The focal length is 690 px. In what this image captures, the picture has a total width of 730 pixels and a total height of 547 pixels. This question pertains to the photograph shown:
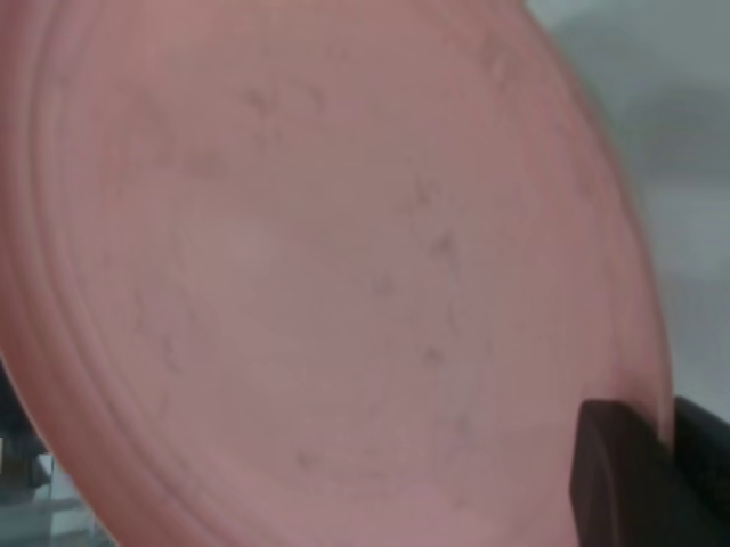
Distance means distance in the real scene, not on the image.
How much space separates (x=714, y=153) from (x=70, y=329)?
0.642ft

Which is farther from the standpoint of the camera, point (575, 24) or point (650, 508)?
point (575, 24)

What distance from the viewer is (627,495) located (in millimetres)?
93

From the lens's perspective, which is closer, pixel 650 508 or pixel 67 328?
pixel 650 508

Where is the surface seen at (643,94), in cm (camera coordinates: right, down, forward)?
(8.9, -5.8, 21.9)

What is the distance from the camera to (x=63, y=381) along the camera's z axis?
210 mm

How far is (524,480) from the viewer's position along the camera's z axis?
145 mm

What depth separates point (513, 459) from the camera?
0.146 m

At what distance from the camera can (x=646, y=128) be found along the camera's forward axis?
0.219 metres

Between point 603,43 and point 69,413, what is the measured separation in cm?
20.3

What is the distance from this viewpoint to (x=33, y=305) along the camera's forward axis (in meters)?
0.204

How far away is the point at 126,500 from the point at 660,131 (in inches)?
7.80

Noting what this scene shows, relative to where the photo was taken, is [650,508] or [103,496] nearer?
[650,508]

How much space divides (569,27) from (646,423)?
16.4 cm

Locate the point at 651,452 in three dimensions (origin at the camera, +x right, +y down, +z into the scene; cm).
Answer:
(4.4, 2.6, 10.5)

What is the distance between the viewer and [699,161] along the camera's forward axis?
0.206 meters

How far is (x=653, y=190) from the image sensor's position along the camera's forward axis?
0.712 ft

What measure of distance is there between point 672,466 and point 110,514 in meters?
0.166

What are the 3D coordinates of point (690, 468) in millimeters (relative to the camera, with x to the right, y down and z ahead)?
(53, 30, 112)

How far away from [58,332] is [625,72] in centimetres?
19.2

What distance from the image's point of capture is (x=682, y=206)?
210 mm
